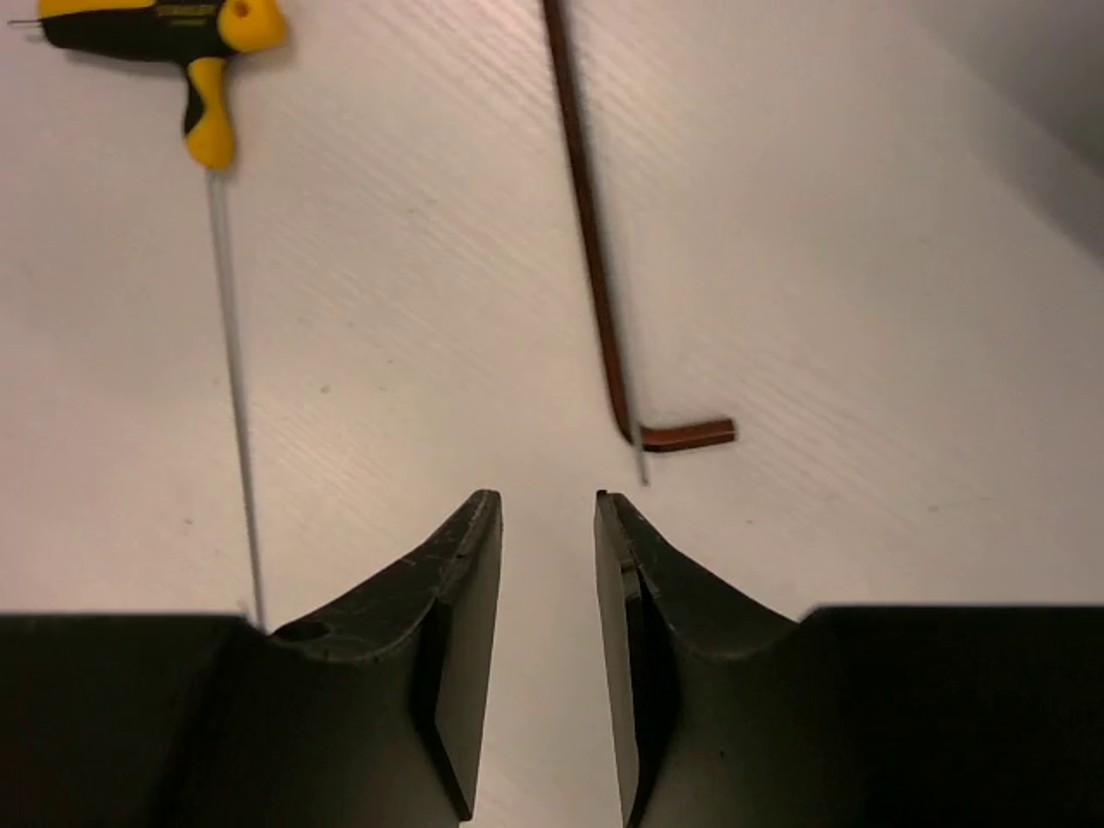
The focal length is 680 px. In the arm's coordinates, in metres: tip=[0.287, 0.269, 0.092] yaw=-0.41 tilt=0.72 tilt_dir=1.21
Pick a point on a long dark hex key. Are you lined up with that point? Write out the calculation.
Long dark hex key: pixel (587, 225)
Spot straight below the gripper: (561, 437)
Error right in the picture ~ 0.010 m
Error up in the picture ~ 0.071 m
Picture right, in the arm's axes = (cos(yaw), sin(yaw)) = (cos(-0.41), sin(-0.41)) = (0.917, -0.399)
Picture up, in the arm's axes = (-sin(yaw), cos(yaw)) = (0.399, 0.917)
Move = error right * picture right + error up * picture up = 0.010 * (0.917, -0.399) + 0.071 * (0.399, 0.917) = (0.037, 0.061) m
Target = tip + move = (0.287, 0.269) + (0.037, 0.061) = (0.324, 0.330) m
Distance to move = sqrt(0.037**2 + 0.061**2) = 0.071 m
Lined up (within 0.02 m)? 0.071 >= 0.02, so no
